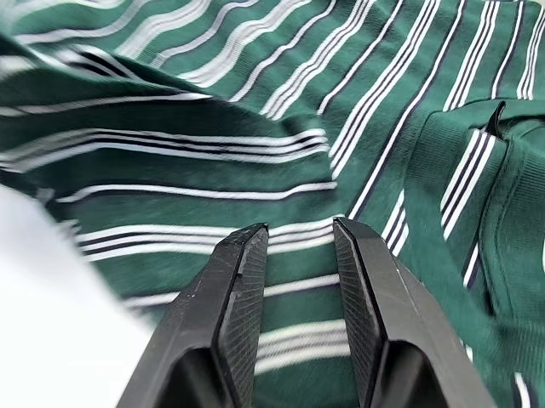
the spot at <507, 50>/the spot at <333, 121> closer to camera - the spot at <333, 121>
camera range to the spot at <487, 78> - 15 cm
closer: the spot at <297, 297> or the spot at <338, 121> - the spot at <297, 297>
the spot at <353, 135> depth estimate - 12 cm
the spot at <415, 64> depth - 15 cm
